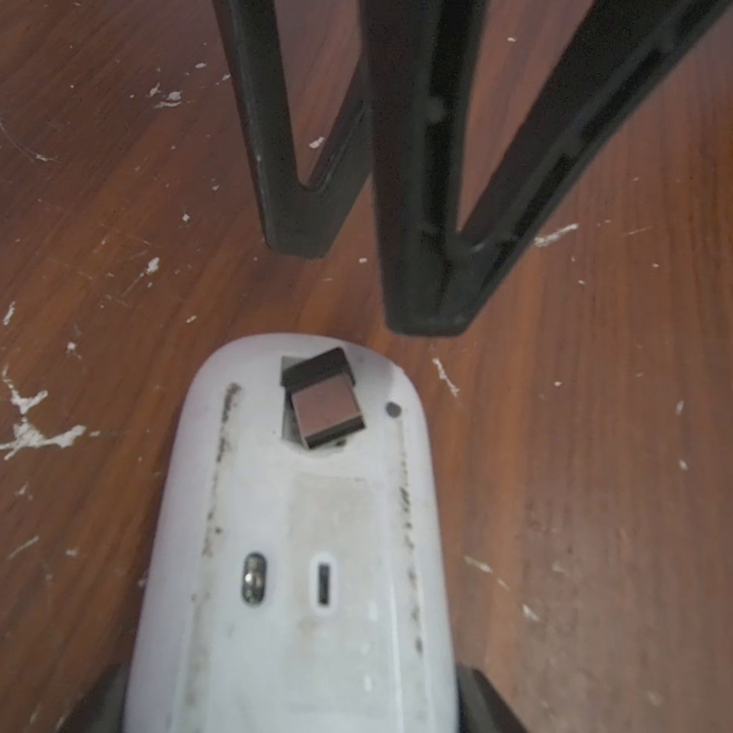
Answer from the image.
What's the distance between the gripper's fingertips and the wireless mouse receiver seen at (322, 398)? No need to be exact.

5 cm

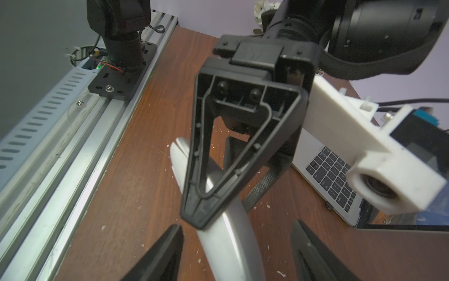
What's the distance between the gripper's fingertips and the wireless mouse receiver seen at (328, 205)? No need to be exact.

27 cm

